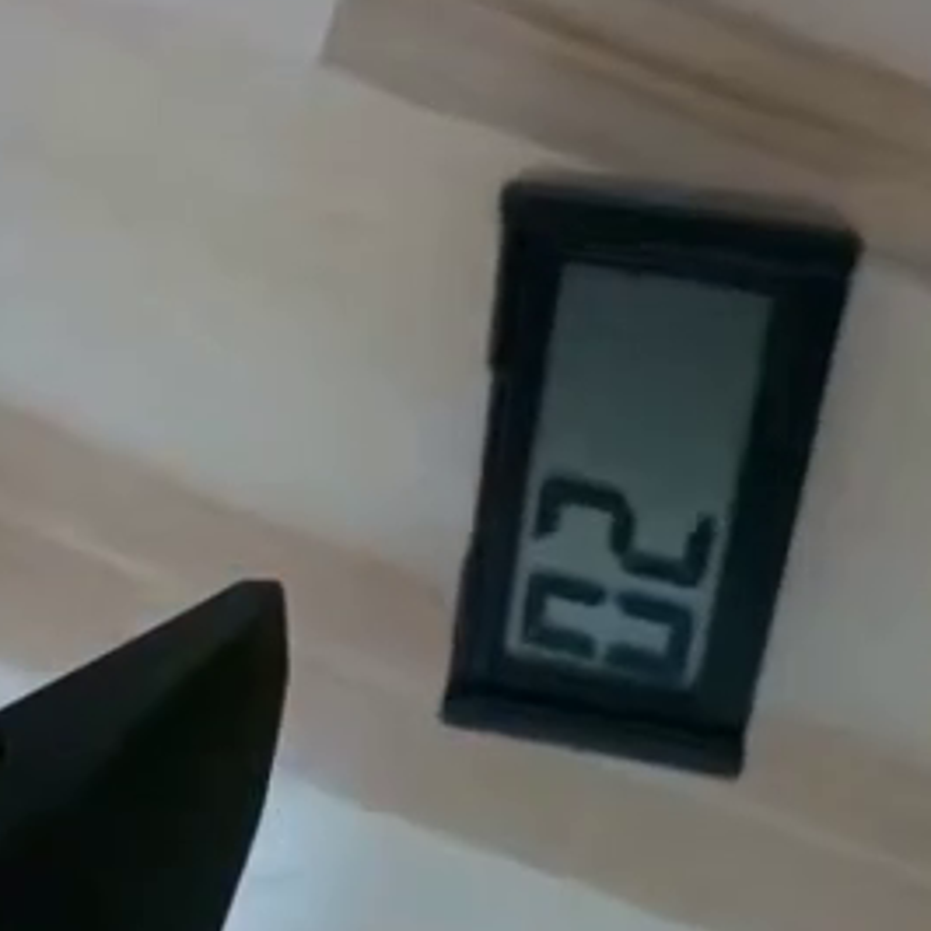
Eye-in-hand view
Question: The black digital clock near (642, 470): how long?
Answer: 65 mm.

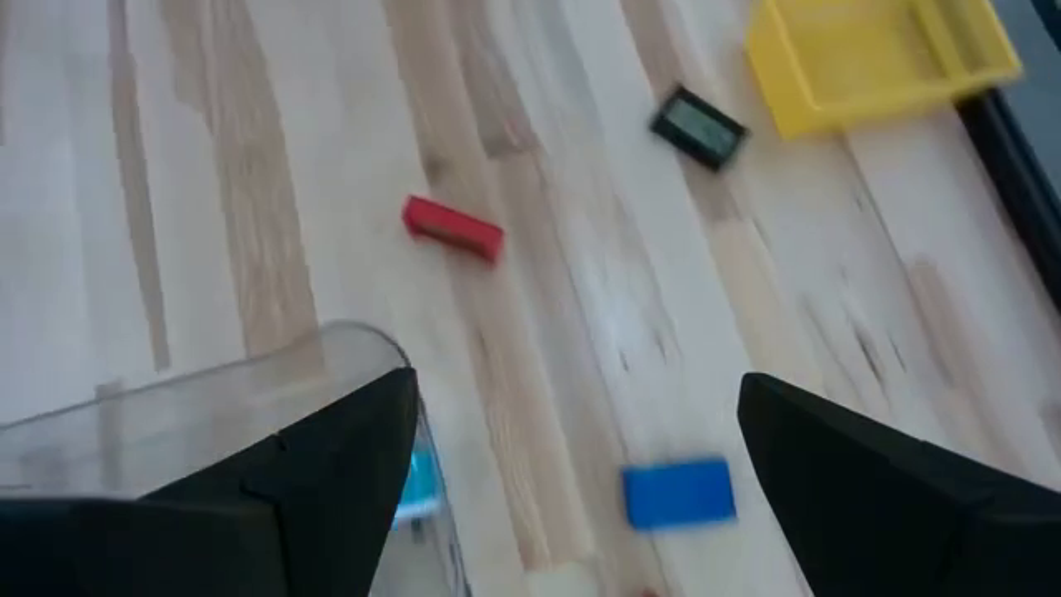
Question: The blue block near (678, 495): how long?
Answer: 64 mm.

